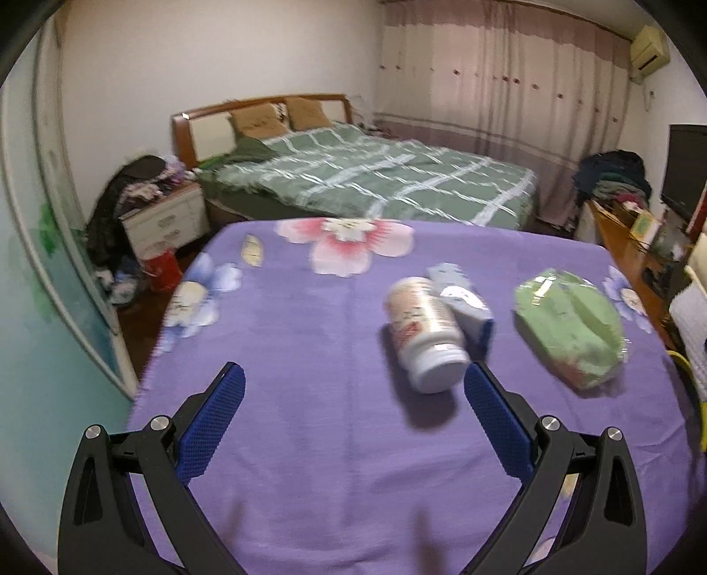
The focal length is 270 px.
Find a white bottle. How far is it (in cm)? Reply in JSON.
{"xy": [426, 334], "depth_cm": 17.5}
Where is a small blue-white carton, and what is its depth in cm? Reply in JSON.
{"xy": [463, 301], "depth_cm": 23.4}
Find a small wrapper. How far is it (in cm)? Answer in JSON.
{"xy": [571, 324], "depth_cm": 19.0}
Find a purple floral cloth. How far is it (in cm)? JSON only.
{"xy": [308, 353], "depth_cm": 21.2}
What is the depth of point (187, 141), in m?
1.567
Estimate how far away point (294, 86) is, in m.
2.066
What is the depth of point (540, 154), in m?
2.060
